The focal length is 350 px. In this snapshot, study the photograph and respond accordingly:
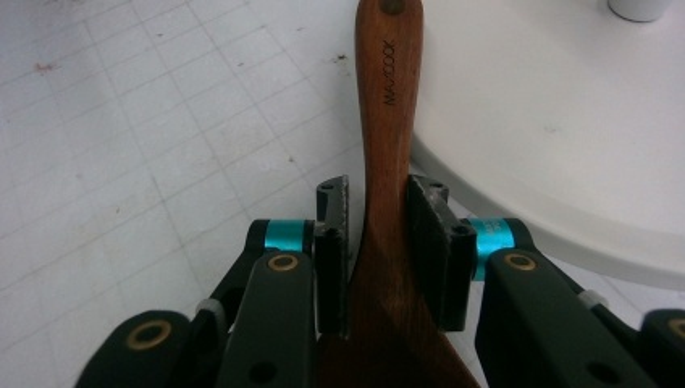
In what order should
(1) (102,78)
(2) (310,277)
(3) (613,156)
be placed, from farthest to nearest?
(1) (102,78), (3) (613,156), (2) (310,277)

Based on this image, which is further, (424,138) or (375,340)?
(424,138)

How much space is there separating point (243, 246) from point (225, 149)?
0.040 meters

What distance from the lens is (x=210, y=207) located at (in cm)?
12.3

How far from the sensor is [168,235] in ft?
0.393

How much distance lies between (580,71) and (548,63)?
0.036 ft

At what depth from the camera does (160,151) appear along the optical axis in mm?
135

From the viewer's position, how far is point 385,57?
0.100m

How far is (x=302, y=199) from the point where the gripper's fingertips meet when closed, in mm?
25

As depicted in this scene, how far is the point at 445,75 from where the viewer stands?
0.417 feet

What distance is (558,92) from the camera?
4.72 inches

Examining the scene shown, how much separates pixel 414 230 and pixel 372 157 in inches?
0.87

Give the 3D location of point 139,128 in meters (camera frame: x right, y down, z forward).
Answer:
(-0.082, -0.026, 0.141)

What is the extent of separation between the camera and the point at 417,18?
0.337 ft

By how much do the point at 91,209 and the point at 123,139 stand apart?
30 mm

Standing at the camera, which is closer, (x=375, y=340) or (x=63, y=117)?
(x=375, y=340)

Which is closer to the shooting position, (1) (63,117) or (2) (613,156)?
(2) (613,156)

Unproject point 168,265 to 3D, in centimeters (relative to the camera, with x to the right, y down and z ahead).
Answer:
(-5.7, 2.4, 11.5)

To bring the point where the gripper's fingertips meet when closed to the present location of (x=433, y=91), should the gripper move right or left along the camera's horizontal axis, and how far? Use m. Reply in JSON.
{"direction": "right", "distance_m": 0.023}

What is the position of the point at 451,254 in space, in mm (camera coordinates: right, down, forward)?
(21, 12, 69)

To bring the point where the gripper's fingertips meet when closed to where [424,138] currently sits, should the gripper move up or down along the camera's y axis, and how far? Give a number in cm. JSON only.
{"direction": "up", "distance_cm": 2.5}

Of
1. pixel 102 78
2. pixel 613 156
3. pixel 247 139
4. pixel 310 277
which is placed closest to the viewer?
pixel 310 277

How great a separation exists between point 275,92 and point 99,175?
7.4cm

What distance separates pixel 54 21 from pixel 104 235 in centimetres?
12.9

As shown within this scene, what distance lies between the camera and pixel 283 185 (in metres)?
0.125

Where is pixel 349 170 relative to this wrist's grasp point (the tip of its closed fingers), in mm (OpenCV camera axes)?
(-6, -15, 13)

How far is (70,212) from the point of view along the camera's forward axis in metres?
0.127
